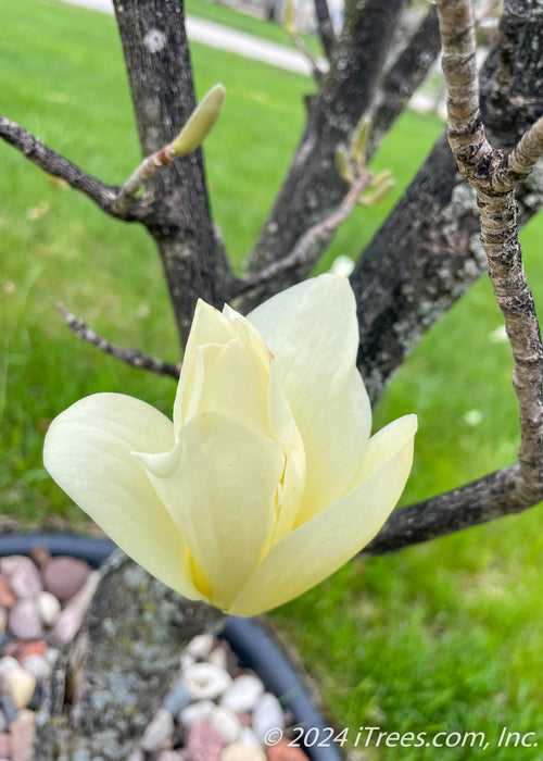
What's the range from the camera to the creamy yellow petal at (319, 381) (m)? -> 0.270m
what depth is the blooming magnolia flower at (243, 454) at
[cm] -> 24.4cm
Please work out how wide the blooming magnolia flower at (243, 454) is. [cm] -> 8.0cm
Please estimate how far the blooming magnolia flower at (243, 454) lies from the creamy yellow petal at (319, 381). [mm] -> 38mm
